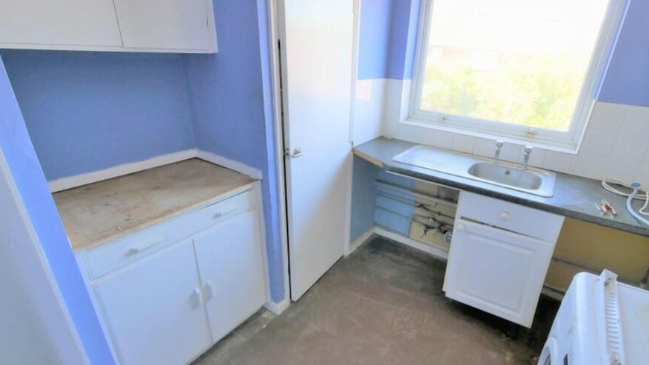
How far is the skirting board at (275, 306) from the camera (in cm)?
197.7
